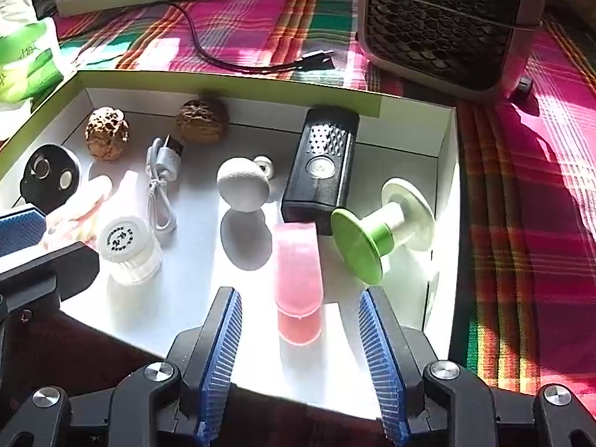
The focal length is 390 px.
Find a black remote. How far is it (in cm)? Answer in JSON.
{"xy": [322, 166], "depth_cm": 17.0}
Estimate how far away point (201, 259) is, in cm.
16.8
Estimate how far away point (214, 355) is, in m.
0.088
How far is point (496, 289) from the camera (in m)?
0.152
